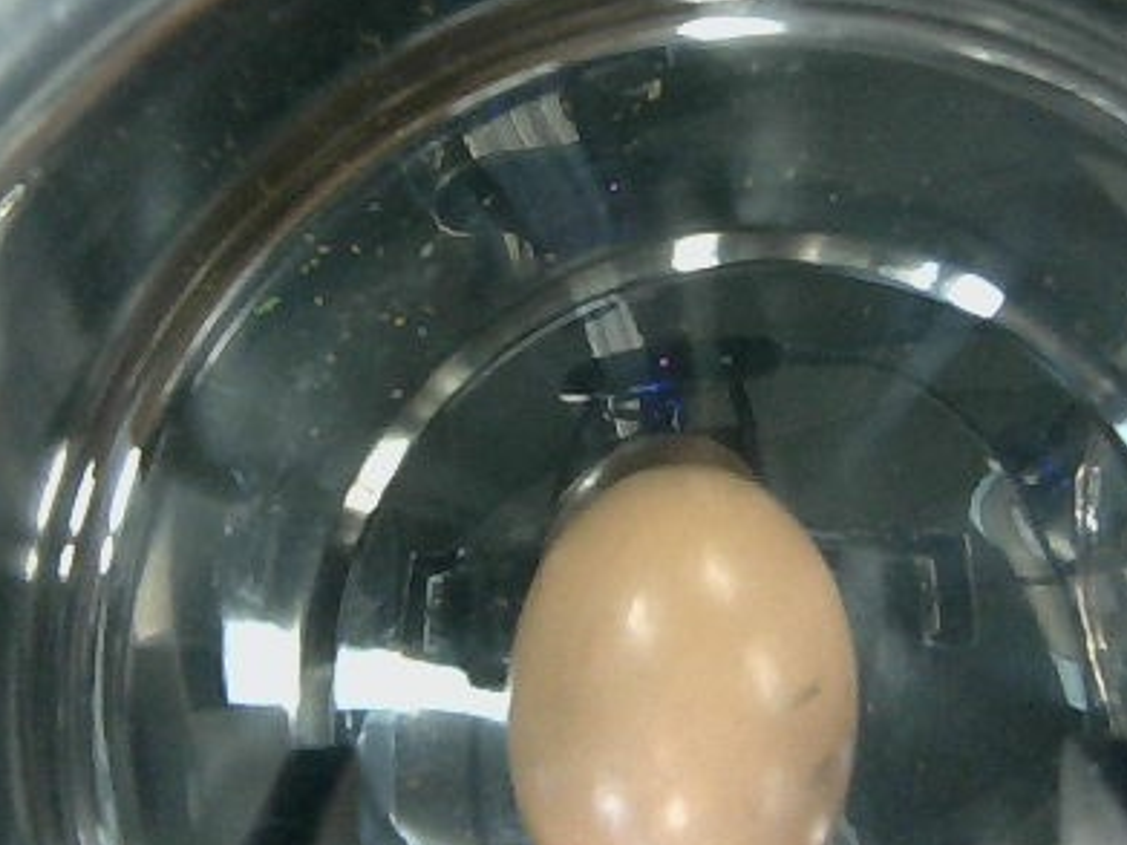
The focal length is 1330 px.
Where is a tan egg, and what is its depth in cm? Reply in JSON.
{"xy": [684, 710], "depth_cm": 14.6}
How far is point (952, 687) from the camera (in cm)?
19.2
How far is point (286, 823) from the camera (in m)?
0.135
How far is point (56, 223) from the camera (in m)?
0.135
